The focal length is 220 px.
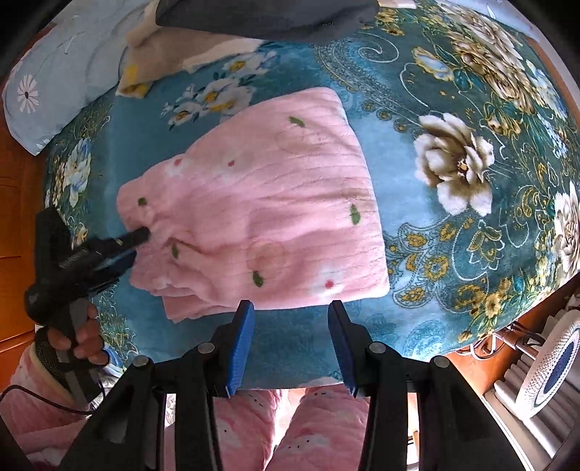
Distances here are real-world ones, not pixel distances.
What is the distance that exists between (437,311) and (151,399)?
0.32 m

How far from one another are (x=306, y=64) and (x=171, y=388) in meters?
0.38

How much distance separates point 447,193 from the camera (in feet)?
0.78

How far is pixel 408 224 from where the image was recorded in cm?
25.0

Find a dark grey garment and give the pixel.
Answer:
[268,14]

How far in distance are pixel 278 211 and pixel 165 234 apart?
12.5 cm

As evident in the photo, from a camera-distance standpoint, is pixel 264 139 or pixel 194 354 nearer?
pixel 194 354

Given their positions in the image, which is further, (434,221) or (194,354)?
(434,221)

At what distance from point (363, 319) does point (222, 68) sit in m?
0.45

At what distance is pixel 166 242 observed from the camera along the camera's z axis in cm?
21.9

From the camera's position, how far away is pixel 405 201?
0.817 feet

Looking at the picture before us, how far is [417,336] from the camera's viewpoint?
0.25m

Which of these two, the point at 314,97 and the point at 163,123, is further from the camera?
the point at 163,123

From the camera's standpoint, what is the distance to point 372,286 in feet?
0.70

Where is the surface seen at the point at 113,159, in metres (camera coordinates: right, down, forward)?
(-0.348, -0.171, 0.316)

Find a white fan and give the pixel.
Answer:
[551,366]

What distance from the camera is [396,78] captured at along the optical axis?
9.21 inches

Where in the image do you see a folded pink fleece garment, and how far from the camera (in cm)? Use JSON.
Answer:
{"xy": [261, 214], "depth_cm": 20.7}

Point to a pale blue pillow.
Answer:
[47,90]

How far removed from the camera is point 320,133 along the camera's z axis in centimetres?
19.5

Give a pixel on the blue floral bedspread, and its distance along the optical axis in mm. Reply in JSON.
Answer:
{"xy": [452, 225], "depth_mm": 241}

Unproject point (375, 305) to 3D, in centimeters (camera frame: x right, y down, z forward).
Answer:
(10.9, 7.6, 26.0)
